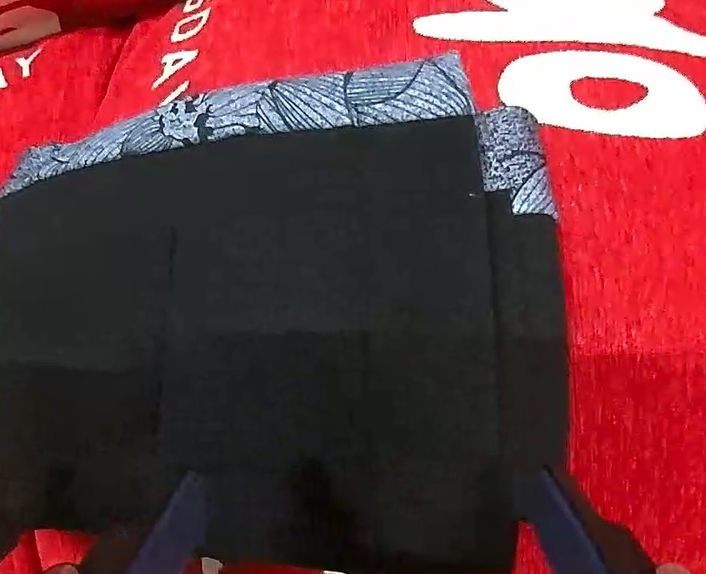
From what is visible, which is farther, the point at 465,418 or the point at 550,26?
the point at 550,26

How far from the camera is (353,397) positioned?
0.535 feet

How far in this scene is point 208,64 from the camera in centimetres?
30.9

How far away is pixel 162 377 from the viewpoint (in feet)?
0.58

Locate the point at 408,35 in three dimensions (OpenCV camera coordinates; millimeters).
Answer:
(32, -151, 281)

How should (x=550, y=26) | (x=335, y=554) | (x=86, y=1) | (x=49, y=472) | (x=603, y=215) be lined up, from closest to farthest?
(x=335, y=554) < (x=49, y=472) < (x=603, y=215) < (x=550, y=26) < (x=86, y=1)

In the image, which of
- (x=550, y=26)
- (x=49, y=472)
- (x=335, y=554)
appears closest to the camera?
(x=335, y=554)

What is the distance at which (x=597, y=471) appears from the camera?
19.7 cm

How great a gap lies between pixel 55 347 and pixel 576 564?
0.680 ft

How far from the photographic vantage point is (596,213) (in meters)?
0.23

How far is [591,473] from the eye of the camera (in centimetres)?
19.7

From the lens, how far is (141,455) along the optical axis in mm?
173

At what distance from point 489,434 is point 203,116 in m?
0.17

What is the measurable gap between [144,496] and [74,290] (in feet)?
0.30

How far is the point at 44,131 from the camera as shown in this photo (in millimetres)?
349

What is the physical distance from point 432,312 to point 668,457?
13.6cm

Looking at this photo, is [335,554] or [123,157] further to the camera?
[123,157]

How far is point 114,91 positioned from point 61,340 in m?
0.23

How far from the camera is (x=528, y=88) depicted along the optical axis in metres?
0.25

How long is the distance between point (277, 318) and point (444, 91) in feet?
0.34

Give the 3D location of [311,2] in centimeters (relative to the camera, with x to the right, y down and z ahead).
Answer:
(-2.8, -18.8, 30.2)

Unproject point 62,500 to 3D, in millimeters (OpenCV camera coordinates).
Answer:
(-125, 88, 180)

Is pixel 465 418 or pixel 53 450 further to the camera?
pixel 53 450
